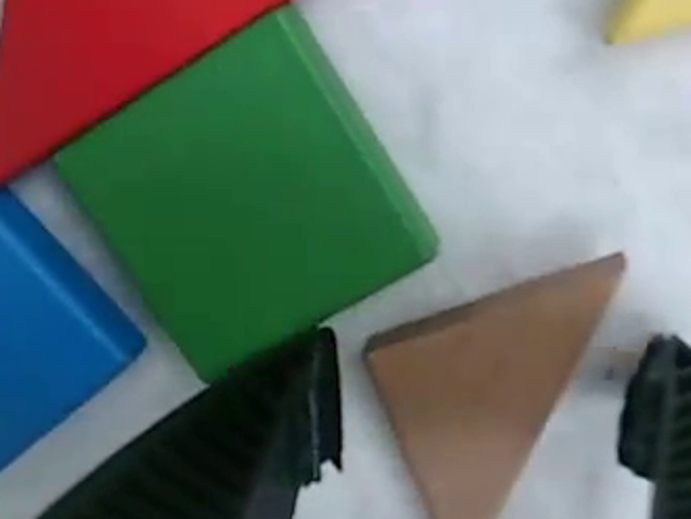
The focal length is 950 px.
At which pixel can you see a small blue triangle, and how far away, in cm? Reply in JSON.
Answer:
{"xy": [22, 328], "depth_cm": 13.2}

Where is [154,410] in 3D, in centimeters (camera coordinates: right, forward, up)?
(-2.9, 14.5, -2.3)

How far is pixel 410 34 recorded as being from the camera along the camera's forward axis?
0.121 meters

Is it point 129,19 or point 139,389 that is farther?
point 139,389

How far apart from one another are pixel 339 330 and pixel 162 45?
0.046 metres

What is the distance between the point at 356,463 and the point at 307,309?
0.096 feet

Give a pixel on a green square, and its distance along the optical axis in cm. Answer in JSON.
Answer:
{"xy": [244, 190], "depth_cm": 12.2}

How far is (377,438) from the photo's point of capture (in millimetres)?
140

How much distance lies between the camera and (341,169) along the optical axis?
11.9cm

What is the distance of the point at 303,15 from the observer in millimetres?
122

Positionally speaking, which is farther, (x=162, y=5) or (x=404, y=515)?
(x=404, y=515)

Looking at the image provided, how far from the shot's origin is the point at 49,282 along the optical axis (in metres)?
0.129

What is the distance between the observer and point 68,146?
0.126 metres

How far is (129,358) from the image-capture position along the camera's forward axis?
13.1 centimetres

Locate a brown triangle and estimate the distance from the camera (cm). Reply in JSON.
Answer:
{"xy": [486, 379], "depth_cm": 12.4}

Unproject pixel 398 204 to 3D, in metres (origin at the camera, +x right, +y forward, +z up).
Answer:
(0.007, 0.119, 0.007)

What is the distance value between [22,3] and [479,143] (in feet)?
0.201

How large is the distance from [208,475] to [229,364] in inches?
1.29

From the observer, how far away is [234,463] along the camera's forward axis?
3.97 inches
